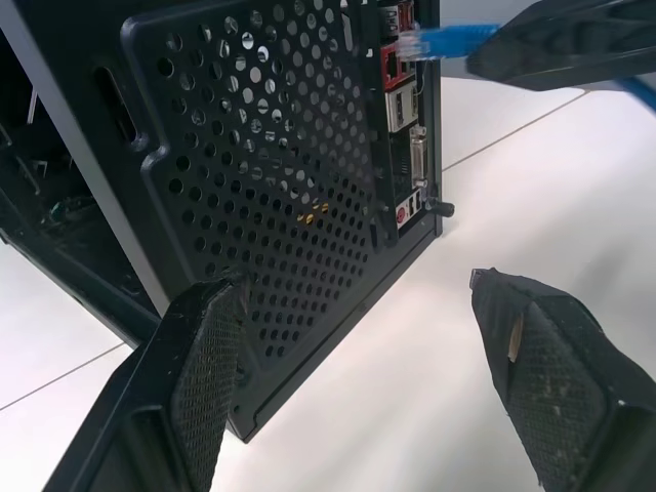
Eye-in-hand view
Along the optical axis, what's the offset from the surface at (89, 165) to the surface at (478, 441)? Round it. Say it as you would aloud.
Five centimetres
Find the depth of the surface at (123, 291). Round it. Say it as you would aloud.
Twenty-seven centimetres
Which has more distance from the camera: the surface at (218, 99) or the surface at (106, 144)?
The surface at (218, 99)
